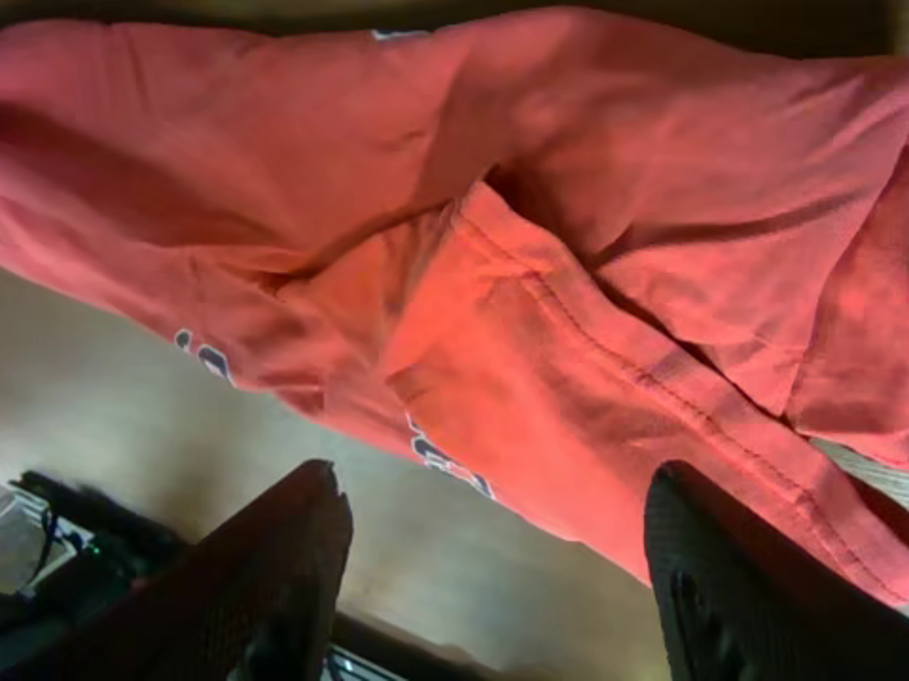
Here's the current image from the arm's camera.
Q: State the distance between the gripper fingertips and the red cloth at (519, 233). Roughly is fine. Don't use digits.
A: four inches
